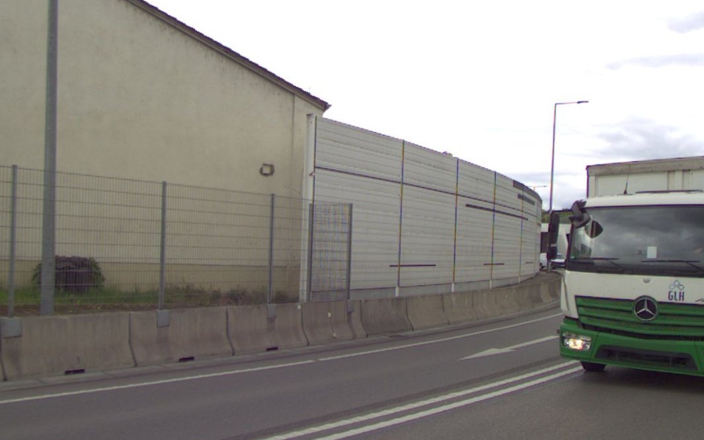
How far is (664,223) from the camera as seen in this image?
10.1 m

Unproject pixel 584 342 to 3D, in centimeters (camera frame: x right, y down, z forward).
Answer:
(319, 164, 939)

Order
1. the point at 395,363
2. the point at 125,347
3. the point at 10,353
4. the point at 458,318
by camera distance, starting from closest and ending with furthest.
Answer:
the point at 10,353
the point at 125,347
the point at 395,363
the point at 458,318

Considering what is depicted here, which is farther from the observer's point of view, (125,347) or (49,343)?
(125,347)

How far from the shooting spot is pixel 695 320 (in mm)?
8442

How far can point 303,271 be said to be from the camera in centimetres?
1535

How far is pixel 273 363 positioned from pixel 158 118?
872cm

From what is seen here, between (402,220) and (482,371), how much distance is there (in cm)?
925

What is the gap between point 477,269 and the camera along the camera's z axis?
2379 cm

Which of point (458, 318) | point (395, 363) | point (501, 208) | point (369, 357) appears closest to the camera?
point (395, 363)

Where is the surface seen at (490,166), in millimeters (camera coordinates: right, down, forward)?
(5006, -1873, 24841)

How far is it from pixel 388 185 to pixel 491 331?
471cm

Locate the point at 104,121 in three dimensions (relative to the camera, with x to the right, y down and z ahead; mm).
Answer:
(-6327, -2441, 16382)

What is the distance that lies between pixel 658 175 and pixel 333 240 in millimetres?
7541

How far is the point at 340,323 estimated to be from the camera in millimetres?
14106

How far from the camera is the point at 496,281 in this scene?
1025 inches

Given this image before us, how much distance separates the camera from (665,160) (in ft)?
33.7

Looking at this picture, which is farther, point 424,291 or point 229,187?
point 424,291

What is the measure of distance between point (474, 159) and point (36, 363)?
17.4 meters

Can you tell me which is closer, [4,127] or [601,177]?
[601,177]

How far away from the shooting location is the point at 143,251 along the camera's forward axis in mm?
16561

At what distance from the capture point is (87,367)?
9297 millimetres

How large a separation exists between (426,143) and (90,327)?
12.6 m
